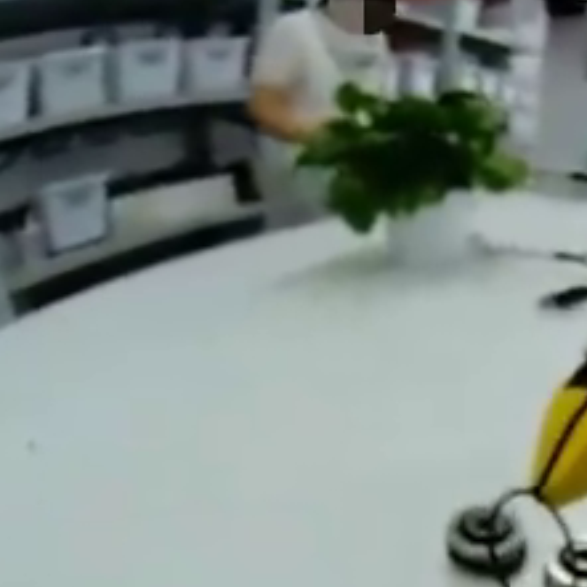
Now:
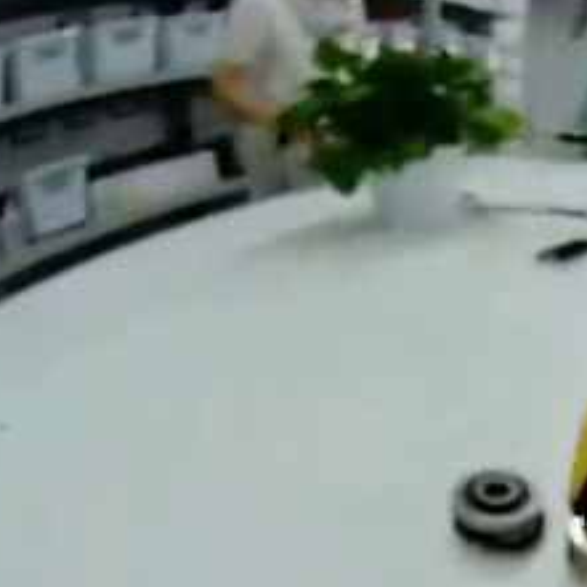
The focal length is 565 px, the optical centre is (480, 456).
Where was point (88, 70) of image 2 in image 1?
[113, 88]
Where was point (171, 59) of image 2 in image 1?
[193, 82]
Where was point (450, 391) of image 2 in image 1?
[449, 432]
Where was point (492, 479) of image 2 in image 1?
[482, 515]
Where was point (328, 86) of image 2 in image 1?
[347, 128]
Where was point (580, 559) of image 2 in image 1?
[555, 586]
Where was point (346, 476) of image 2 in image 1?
[353, 506]
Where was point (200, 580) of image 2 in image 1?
out of view
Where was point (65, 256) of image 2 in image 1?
[85, 272]
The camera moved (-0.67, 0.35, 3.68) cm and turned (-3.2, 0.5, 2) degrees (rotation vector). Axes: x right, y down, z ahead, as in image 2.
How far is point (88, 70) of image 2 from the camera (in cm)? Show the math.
In image 1: (113, 88)
Lens distortion: too large to triangulate
Estimated depth: about 133.3 cm
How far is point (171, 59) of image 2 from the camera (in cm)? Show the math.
In image 1: (193, 82)
Lens distortion: too large to triangulate
Estimated depth: about 154.5 cm
